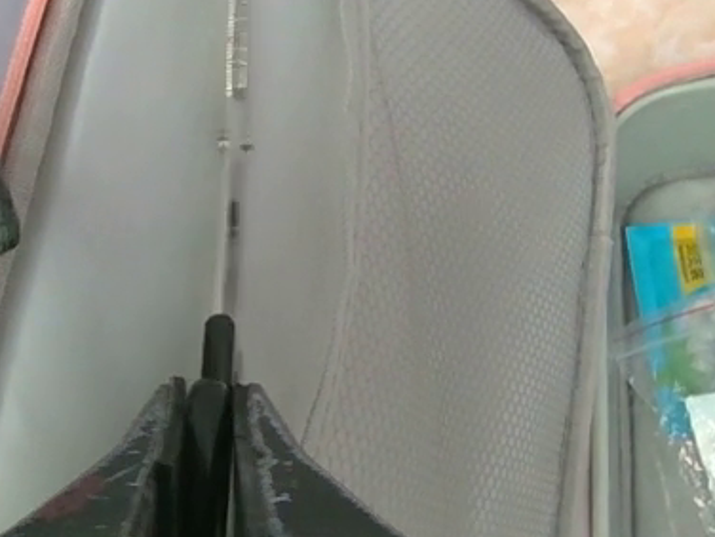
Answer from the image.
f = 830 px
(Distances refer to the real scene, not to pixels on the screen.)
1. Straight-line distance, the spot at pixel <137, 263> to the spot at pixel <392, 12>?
9.7 cm
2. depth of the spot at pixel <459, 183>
23.4 cm
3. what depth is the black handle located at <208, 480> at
12.1 cm
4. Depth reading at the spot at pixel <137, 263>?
14.5 cm
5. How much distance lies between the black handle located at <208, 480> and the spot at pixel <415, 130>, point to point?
12.1 cm
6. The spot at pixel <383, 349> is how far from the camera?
20.2 cm
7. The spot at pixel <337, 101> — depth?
18.4 cm
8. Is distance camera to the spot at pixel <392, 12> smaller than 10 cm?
no
